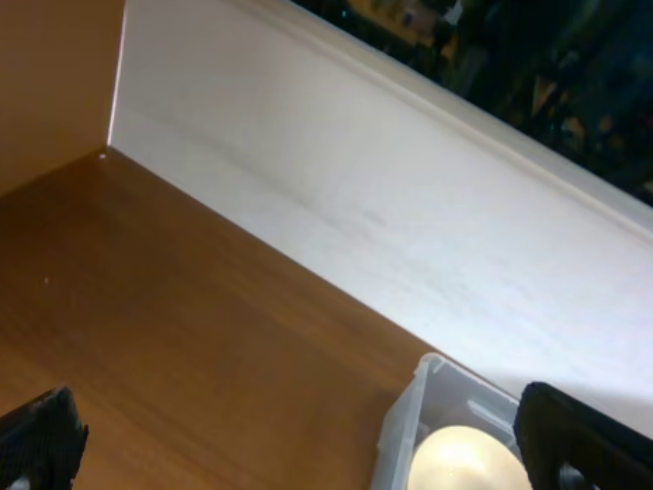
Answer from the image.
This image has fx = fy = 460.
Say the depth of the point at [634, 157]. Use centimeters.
70.2

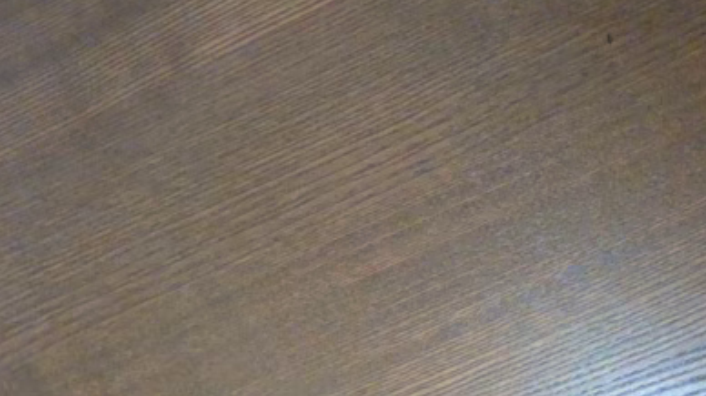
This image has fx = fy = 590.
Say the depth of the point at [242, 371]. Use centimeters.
31.3

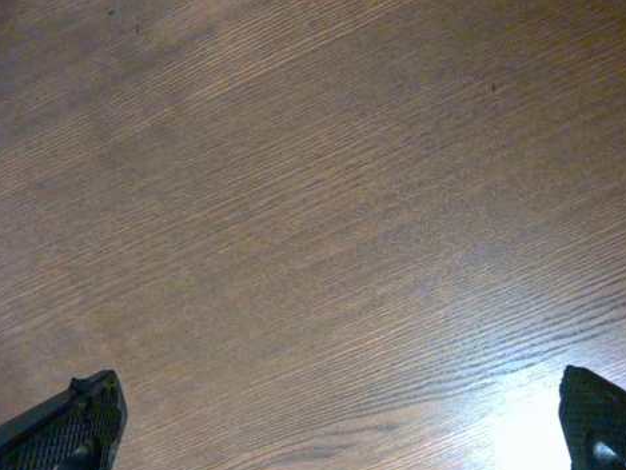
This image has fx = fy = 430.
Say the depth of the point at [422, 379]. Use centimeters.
30.7

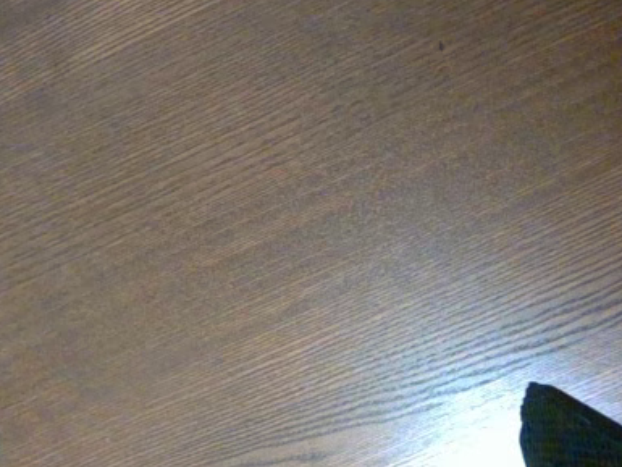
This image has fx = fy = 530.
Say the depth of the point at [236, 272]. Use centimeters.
31.0

